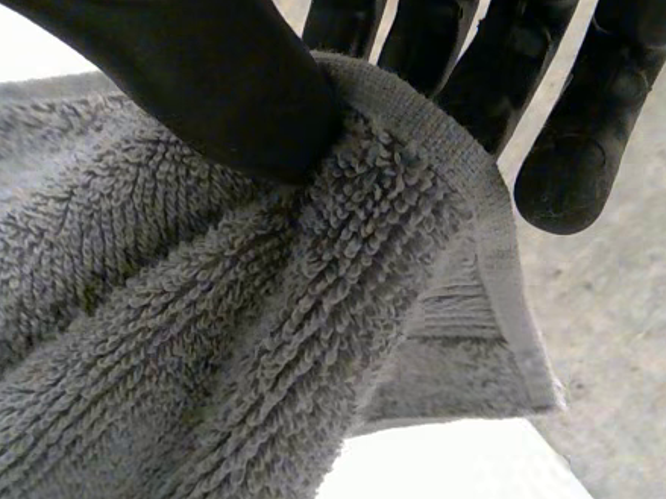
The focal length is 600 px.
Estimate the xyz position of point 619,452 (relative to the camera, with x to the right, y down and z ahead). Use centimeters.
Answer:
(32.4, 23.0, 66.0)

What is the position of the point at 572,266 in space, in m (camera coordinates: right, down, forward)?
(0.285, 0.020, 0.693)

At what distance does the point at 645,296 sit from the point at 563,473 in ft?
0.740

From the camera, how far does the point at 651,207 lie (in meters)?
0.641

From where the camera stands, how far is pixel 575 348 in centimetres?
69.2

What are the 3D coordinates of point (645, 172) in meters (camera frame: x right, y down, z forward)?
(0.351, -0.087, 0.646)

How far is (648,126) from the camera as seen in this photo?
2.112 feet

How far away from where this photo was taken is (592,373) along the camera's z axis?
0.679 metres

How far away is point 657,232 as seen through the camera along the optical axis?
0.638 m

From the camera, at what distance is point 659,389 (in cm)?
63.6

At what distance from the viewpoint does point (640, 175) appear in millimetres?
648

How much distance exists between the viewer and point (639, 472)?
2.125 feet

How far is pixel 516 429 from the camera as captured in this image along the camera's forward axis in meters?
0.689
